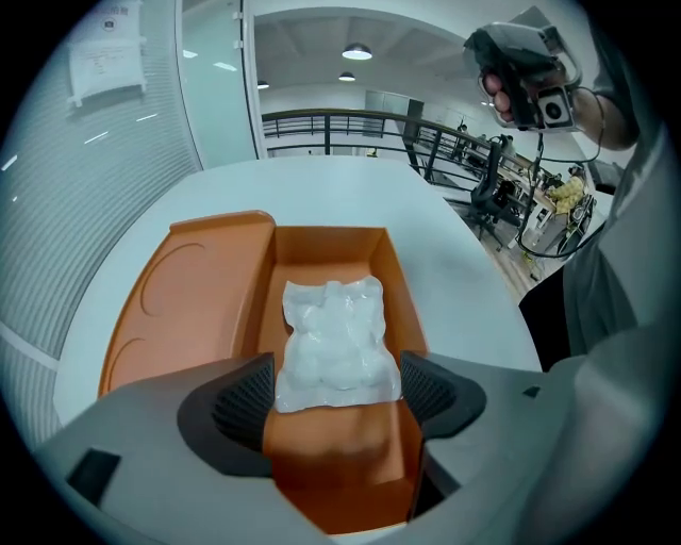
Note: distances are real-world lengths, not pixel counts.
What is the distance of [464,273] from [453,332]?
3.89 inches

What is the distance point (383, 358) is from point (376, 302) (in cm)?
4.8

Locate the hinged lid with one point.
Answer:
(182, 298)

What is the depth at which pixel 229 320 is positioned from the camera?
0.092 metres

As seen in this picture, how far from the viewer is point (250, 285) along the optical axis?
0.111m

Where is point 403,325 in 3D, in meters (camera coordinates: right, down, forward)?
(0.051, 0.043, 0.122)

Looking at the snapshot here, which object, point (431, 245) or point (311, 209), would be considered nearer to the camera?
point (431, 245)

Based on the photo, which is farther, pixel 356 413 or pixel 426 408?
pixel 356 413

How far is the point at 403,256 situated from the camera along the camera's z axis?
21.4 centimetres

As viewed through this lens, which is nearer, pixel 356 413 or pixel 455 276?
pixel 356 413

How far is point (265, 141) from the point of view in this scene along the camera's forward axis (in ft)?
4.480

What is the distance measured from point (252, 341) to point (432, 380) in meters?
0.124

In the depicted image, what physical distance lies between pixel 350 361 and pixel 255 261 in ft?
0.356

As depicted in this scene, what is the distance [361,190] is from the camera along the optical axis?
0.344 m

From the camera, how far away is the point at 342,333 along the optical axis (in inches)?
4.79

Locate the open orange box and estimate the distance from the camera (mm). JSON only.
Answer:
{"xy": [395, 280], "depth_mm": 141}

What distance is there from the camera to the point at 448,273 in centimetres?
19.6

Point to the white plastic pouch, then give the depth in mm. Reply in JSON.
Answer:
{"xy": [331, 346], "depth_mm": 116}

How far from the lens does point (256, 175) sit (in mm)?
417

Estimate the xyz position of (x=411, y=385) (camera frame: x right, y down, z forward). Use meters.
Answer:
(0.037, 0.060, 0.070)
